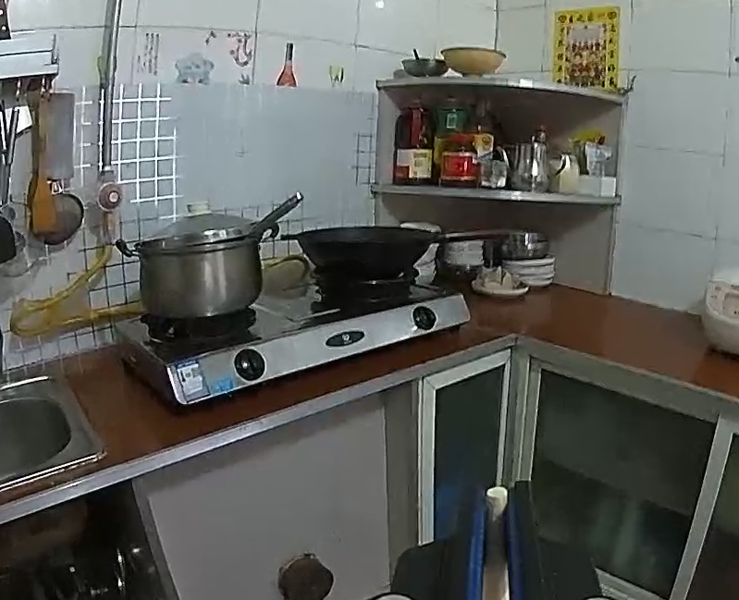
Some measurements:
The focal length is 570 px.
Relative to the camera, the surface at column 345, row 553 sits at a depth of 118 cm.
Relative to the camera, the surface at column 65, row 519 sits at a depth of 78 cm.
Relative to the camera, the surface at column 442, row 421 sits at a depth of 121 cm.
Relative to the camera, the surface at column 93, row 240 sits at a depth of 119 cm.
